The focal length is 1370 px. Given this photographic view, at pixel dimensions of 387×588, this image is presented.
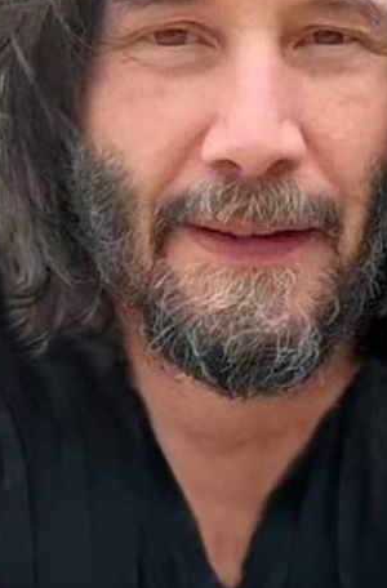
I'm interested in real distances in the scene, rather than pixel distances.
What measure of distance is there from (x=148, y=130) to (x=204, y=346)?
124 millimetres

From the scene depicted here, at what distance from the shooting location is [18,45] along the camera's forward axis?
844mm

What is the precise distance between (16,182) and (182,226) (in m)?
0.18

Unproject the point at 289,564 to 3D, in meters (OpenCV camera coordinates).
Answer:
(0.05, 0.15, 0.78)

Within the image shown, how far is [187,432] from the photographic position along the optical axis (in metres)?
0.82

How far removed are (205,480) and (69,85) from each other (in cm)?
25

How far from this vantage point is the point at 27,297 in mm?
864

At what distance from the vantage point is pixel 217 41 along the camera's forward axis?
0.74m

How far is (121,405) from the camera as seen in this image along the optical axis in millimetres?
815

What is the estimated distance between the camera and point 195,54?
748 mm

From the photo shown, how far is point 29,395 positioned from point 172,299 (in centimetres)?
11

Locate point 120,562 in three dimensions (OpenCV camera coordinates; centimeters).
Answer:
(-4, 15, 78)

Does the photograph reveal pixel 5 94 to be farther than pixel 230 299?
Yes

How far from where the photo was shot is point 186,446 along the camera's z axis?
32.2 inches

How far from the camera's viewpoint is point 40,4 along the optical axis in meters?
0.82

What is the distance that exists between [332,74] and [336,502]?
24 cm

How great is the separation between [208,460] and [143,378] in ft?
0.21

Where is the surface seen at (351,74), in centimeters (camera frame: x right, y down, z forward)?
(9, -12, 77)

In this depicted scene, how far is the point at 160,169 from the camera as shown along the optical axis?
760mm
